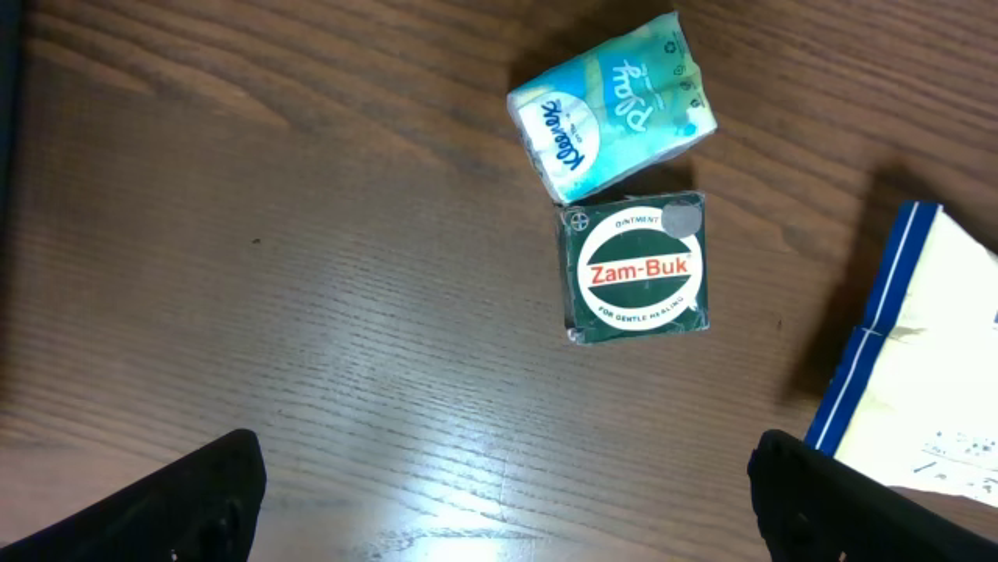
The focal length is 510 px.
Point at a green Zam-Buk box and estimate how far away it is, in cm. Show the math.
Position in the image: (632, 256)
Endpoints: (563, 274), (706, 261)
Size in pixels = √((706 - 563)² + (274 - 261)²) = 144 px
Actual size ≈ 6.3 cm
Depth = focal length · actual size / size in pixels = 510 · 6.3 / 144 = 22.3 cm
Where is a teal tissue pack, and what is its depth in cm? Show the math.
Position in the image: (612, 111)
Endpoints: (529, 152), (699, 70)
Size in pixels = √((699 - 529)² + (152 - 70)²) = 189 px
Actual size ≈ 7.6 cm
Depth = focal length · actual size / size in pixels = 510 · 7.6 / 189 = 20.5 cm
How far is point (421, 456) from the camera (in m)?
0.264
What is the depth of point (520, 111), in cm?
20.6
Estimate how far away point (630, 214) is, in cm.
22.0
